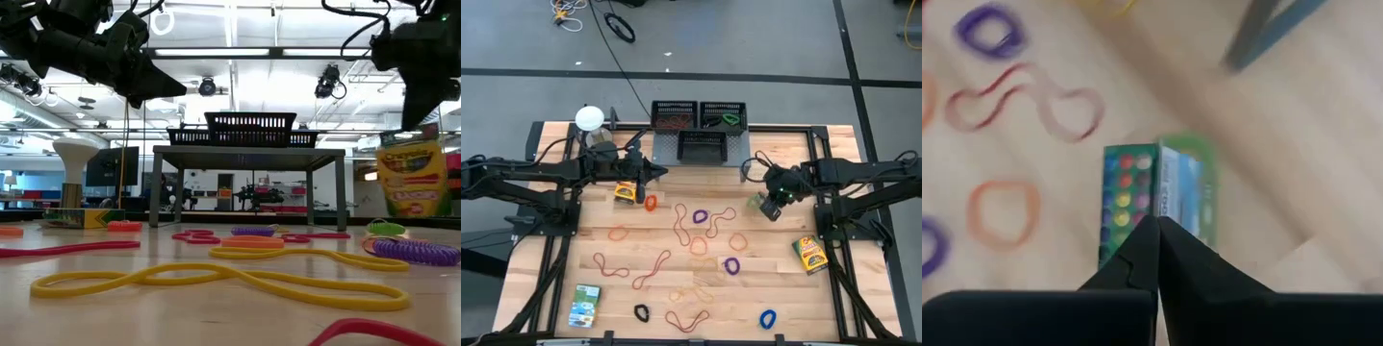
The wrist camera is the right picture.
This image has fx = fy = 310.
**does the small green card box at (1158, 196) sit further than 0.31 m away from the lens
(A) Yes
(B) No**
B

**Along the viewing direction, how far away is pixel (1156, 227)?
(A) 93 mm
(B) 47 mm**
A

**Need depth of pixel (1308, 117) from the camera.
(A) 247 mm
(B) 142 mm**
A

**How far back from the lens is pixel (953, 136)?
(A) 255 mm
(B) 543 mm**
A

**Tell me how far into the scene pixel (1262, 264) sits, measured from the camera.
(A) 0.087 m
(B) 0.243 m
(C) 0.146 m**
B

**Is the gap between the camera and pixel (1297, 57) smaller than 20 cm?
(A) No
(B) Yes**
A

